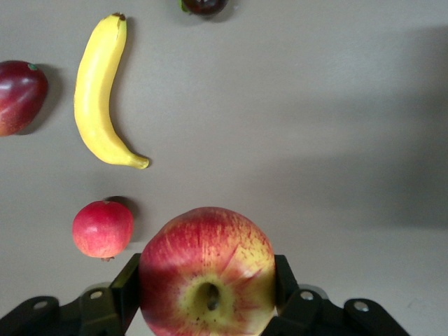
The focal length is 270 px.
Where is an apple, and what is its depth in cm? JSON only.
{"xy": [207, 265], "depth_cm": 12.3}
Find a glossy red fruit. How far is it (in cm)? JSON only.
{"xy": [24, 83], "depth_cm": 32.0}
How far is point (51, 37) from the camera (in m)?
0.35
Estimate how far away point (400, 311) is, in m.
0.43
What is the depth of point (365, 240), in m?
0.40
